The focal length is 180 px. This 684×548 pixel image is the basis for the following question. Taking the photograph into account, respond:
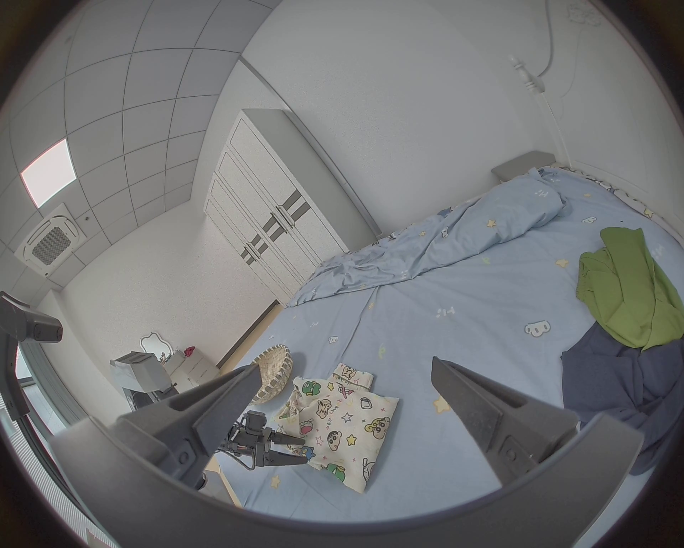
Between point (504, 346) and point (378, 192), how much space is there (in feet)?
5.274

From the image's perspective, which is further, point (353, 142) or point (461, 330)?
point (353, 142)

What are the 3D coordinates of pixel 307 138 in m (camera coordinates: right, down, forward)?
(-0.328, -1.302, 1.519)

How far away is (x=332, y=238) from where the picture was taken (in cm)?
149.6

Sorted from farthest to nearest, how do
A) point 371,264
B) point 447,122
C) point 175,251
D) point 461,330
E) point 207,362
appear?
point 175,251 → point 207,362 → point 447,122 → point 371,264 → point 461,330

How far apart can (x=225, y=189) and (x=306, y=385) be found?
207.9cm

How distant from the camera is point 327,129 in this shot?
1.404 m

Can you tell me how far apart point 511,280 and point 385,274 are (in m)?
0.482

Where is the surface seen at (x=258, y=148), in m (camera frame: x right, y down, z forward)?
(-0.676, -1.021, 1.244)

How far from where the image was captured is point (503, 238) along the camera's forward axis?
1.545 ft

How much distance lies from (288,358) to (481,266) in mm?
718

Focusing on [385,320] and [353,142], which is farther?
[353,142]

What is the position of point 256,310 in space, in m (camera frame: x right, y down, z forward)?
(-1.794, 0.752, 3.671)

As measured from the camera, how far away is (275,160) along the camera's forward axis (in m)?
1.259

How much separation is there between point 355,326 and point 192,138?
322.5 centimetres

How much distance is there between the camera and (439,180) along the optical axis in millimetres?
1303

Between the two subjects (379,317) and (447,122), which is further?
(447,122)

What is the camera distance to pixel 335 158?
155.9cm

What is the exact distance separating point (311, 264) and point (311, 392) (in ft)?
4.750

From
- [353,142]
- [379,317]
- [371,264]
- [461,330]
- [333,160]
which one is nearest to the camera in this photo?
[461,330]

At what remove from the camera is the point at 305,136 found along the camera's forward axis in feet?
4.956

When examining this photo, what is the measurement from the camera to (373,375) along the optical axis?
17.00 inches

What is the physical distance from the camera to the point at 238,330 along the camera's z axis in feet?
10.888
